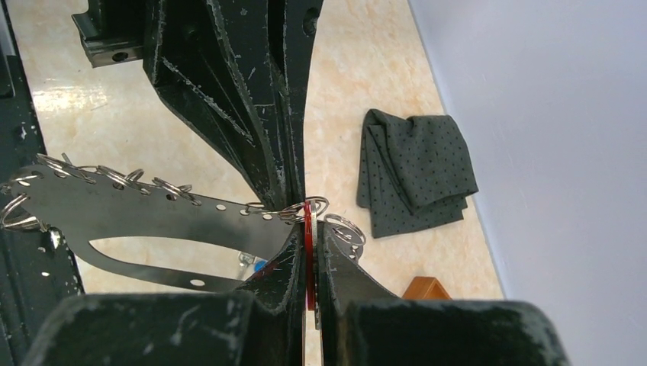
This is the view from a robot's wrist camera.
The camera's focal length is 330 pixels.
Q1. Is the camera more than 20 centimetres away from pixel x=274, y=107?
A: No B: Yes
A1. A

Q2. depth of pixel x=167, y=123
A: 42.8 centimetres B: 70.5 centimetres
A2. A

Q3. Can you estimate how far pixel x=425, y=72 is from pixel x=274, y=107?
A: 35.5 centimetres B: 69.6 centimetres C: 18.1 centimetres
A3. B

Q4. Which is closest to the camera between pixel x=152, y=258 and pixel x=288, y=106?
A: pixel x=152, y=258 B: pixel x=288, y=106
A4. B

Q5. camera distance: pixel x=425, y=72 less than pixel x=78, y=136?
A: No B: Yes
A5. A

